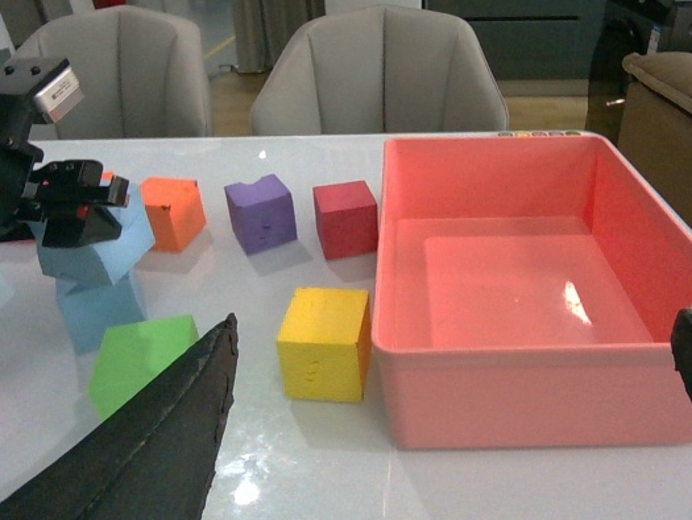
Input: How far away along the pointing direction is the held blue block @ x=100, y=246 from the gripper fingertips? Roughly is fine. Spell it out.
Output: twenty-five centimetres
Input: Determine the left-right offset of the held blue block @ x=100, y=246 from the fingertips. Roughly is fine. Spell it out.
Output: left: twenty-three centimetres
